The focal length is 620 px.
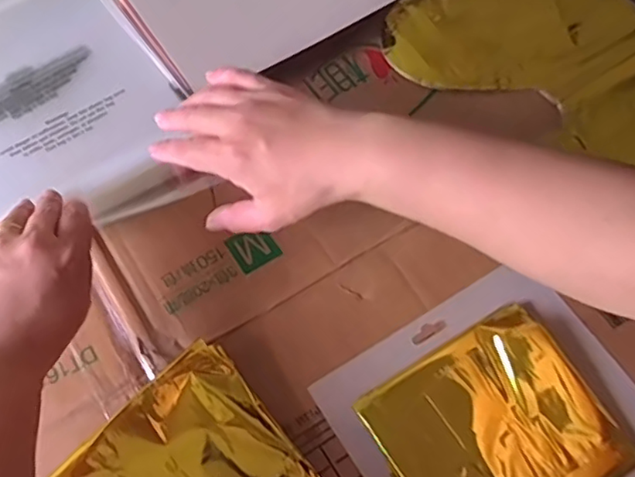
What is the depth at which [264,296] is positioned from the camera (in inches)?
17.93

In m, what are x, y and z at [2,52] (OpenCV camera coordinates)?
(-0.268, -0.159, 0.504)

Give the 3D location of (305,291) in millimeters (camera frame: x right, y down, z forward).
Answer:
(-9, 40, 460)

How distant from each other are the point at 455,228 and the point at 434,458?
0.15 meters

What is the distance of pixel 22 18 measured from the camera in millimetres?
518

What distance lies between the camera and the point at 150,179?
0.47 metres

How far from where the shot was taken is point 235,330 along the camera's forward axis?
1.454ft

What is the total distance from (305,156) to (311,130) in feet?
0.06

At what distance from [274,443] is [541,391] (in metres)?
0.19

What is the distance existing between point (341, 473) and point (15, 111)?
0.38 m

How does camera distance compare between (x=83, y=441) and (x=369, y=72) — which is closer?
(x=83, y=441)

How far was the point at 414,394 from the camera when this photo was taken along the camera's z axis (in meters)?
0.42

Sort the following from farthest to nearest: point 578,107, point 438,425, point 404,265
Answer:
1. point 578,107
2. point 404,265
3. point 438,425

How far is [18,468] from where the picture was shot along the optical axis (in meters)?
0.30

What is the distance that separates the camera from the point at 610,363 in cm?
46.4

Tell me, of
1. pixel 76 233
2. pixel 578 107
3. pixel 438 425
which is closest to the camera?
pixel 76 233

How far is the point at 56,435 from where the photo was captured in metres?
0.40

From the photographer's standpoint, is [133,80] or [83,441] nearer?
[83,441]

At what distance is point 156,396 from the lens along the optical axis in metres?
0.39

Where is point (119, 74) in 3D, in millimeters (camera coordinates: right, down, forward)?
(-164, -135, 500)

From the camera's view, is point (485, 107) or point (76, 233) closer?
point (76, 233)

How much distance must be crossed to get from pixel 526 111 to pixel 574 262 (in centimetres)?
22.8

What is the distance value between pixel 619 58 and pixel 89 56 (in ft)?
1.47
